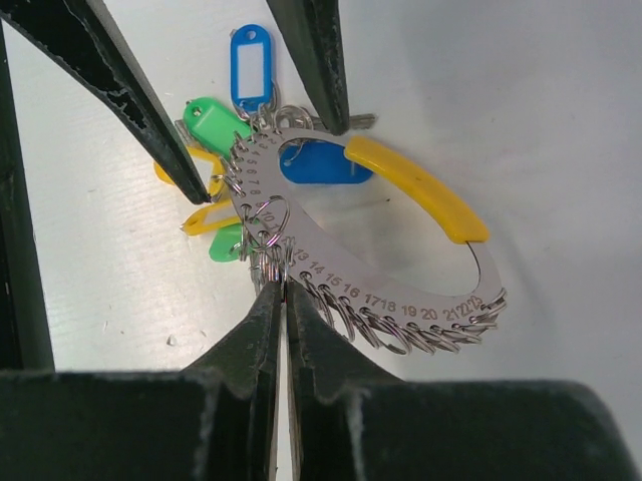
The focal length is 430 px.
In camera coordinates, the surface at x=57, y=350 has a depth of 0.229 m.
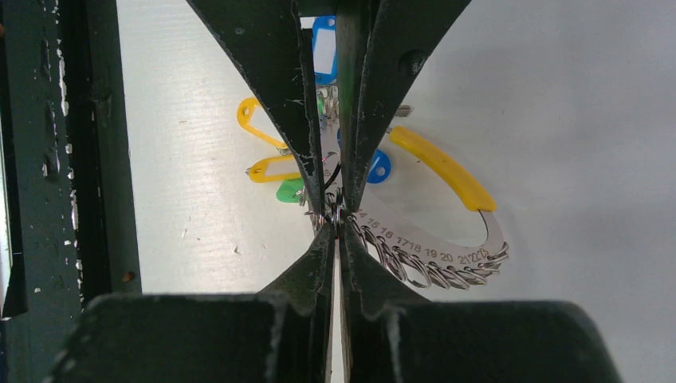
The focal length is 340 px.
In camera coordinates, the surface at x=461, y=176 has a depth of 0.202 m.
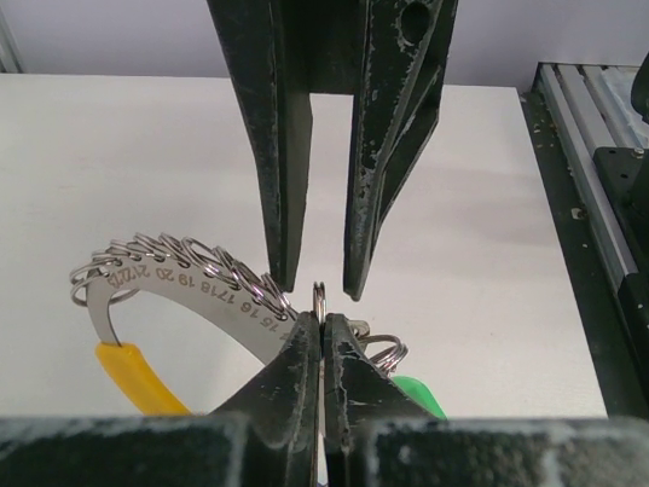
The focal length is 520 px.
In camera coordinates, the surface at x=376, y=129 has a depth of 0.140 m.
